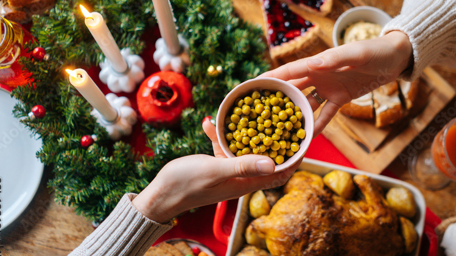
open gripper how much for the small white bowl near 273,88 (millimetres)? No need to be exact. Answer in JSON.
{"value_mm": 108}
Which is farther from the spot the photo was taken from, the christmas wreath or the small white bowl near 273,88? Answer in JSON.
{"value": "christmas wreath"}
